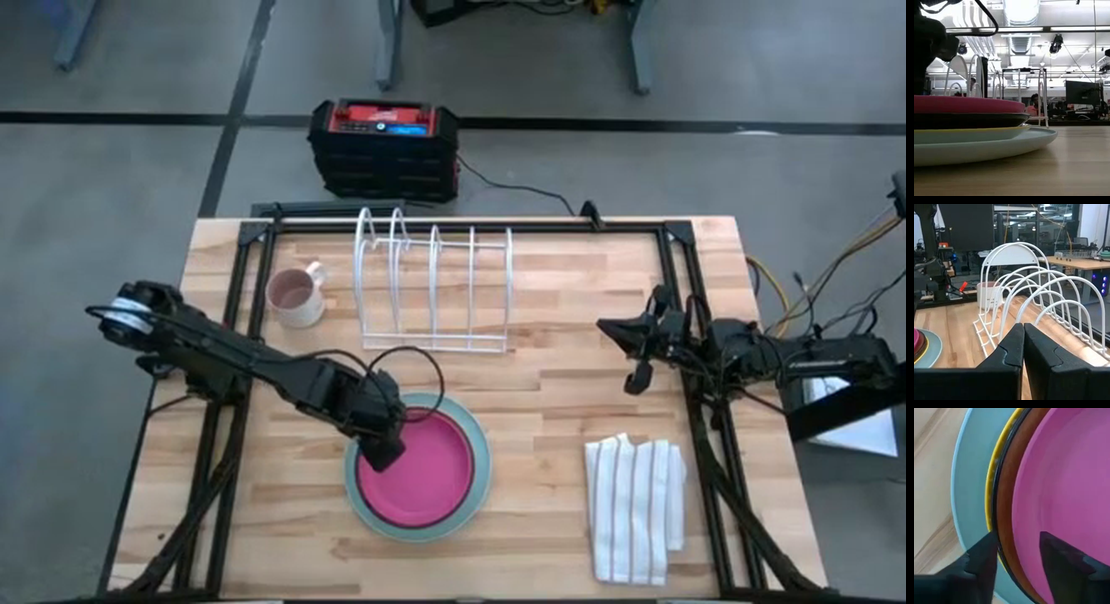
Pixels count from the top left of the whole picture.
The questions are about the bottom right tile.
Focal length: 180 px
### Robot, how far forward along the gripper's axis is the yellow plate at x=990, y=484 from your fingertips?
approx. 0.018 m

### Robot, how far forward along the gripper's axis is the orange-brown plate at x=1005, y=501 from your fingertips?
approx. 0.014 m

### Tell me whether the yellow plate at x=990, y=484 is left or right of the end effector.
left

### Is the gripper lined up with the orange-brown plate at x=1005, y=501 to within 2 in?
yes

